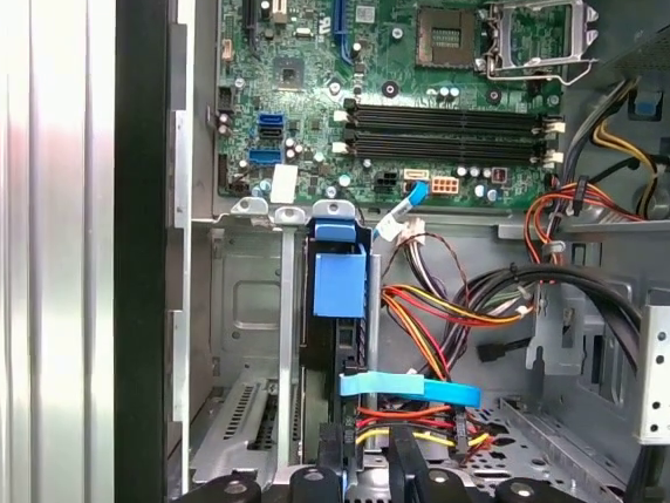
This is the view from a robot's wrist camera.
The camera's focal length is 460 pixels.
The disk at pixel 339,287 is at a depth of 191 mm.
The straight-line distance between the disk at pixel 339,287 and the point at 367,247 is 23 mm.
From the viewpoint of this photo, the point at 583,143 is 326 mm away.
